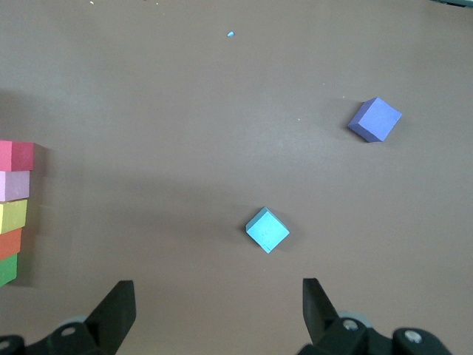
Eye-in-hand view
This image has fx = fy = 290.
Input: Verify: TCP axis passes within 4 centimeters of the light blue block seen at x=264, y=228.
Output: nope
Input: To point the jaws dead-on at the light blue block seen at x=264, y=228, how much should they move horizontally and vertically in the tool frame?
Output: Aligning the claw with the light blue block seen at x=264, y=228 in the gripper's own frame takes 6.6 centimeters to the right and 8.3 centimeters down.
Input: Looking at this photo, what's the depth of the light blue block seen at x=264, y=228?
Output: The light blue block seen at x=264, y=228 is at a depth of 55.5 centimeters.
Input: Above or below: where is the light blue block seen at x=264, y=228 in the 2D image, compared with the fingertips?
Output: In the 2D image, the light blue block seen at x=264, y=228 is above the fingertips.
